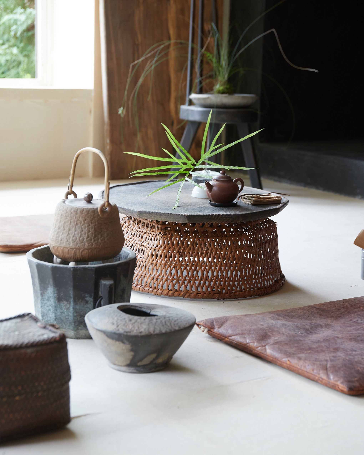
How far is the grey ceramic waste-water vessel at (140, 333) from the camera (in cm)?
150.4
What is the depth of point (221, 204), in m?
2.21
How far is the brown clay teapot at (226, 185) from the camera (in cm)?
219.9
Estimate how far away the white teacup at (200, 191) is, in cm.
240.6
